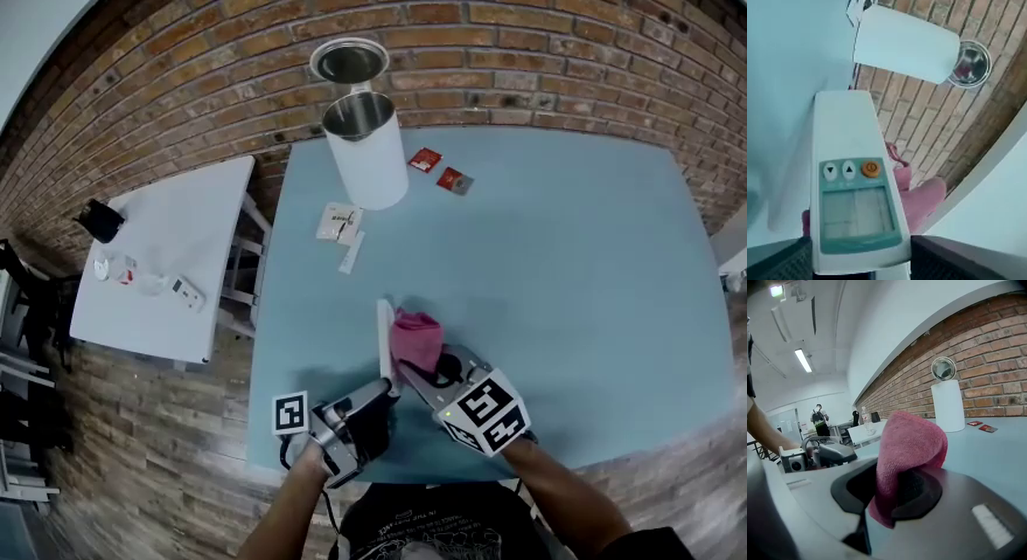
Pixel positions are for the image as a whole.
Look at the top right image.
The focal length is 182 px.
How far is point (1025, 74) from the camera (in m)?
0.539
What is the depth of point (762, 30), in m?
0.072
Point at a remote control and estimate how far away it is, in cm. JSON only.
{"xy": [854, 185], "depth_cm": 9.9}
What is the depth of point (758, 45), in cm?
7.4
